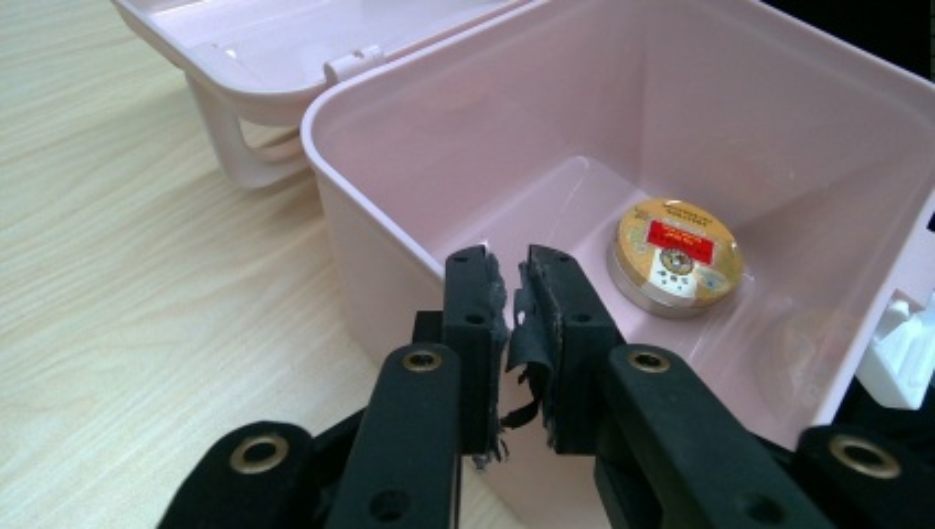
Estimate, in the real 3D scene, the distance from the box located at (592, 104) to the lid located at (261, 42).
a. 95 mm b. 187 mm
b
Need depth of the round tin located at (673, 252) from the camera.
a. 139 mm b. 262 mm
b
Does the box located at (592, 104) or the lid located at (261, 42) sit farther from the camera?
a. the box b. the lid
a
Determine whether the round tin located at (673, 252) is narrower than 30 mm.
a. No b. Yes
a
